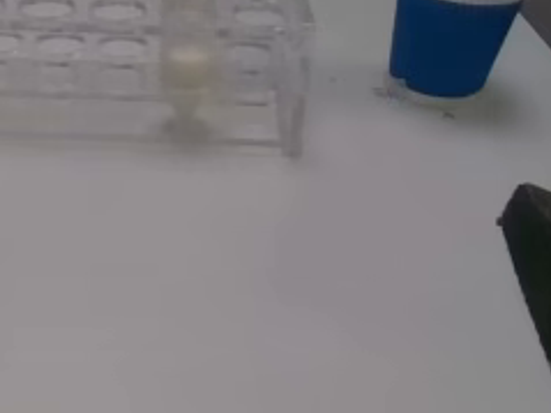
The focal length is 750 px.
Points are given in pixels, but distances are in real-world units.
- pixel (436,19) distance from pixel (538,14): 1326 mm.
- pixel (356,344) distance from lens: 315 mm.
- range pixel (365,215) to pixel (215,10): 135 mm.
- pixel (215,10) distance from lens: 405 mm.
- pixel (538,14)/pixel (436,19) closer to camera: Pixel (436,19).
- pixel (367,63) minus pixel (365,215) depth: 132 mm.
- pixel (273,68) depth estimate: 398 mm.
